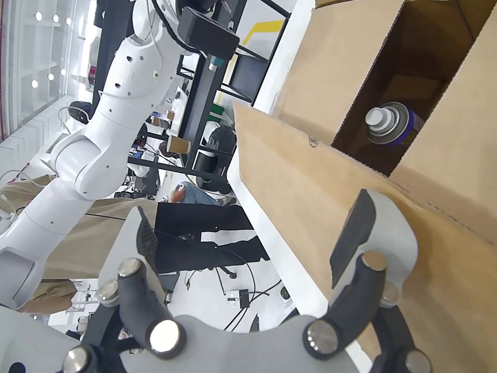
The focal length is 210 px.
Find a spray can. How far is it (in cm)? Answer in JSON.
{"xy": [390, 123], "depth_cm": 18.5}
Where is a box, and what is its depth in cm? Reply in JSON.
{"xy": [445, 73], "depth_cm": 21.4}
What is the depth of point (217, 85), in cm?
73.0
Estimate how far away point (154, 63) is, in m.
0.322
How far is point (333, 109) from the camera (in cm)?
19.1
